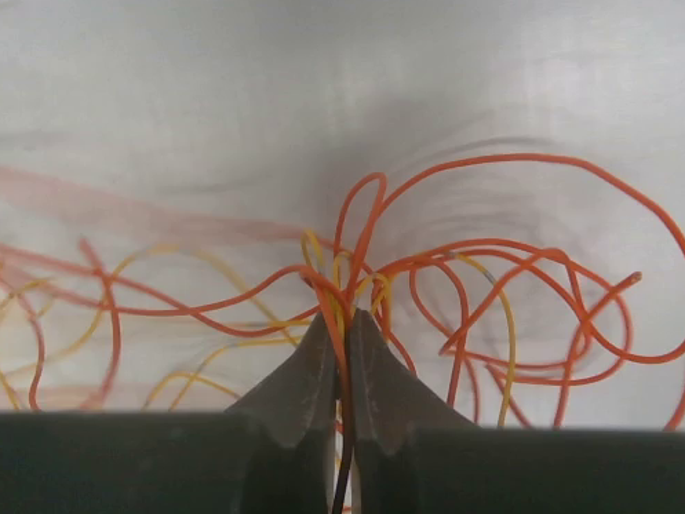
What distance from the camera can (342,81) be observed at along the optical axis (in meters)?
0.176

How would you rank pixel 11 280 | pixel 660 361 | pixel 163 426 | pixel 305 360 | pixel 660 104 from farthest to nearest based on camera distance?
pixel 11 280 > pixel 660 361 > pixel 660 104 > pixel 305 360 > pixel 163 426

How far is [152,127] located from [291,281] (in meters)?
0.072

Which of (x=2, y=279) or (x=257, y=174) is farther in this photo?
(x=2, y=279)

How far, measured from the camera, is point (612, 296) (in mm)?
182

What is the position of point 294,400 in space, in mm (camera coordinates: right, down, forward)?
(-8, 23, 88)

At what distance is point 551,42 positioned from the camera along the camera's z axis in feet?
0.539

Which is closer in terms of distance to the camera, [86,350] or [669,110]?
[669,110]

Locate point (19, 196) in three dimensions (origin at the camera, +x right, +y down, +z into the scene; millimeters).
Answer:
(-119, -23, 203)

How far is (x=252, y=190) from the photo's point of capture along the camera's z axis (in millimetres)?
189

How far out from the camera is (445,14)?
16.6 centimetres

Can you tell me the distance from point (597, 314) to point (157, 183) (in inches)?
6.27

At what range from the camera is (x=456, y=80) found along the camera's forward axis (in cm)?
17.1

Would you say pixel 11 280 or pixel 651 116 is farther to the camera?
pixel 11 280

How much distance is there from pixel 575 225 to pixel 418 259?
0.052m

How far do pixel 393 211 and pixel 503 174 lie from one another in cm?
3.8

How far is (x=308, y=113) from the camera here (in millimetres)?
180

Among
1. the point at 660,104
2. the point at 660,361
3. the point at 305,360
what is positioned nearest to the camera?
the point at 305,360

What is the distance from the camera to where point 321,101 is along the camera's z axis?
178 millimetres

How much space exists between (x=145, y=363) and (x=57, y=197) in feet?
0.232

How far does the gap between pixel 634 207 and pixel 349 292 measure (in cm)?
9.6

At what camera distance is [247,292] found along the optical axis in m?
0.201

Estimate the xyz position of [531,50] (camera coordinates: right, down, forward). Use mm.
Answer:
(58, -63, 166)
